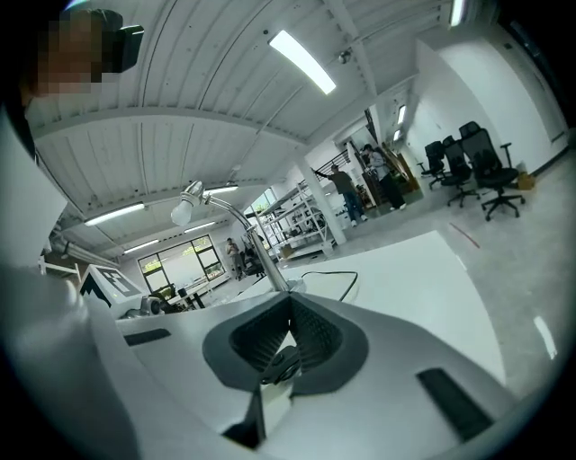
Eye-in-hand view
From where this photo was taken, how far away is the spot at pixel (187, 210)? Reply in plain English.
From where the picture was taken, the spot at pixel (187, 210) is about 29.5cm away.
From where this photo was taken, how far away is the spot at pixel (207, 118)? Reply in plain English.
From where the picture was taken, the spot at pixel (207, 118) is about 135.1cm away.
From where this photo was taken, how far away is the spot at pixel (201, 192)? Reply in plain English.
From where the picture was taken, the spot at pixel (201, 192) is about 32.8cm away.
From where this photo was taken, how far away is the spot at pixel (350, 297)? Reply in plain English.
From where the picture was taken, the spot at pixel (350, 297) is about 25.9cm away.
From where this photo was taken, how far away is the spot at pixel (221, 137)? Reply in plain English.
From where the picture was taken, the spot at pixel (221, 137) is about 197.0cm away.
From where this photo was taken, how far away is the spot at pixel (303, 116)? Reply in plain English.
From where the picture was taken, the spot at pixel (303, 116) is about 232.0cm away.
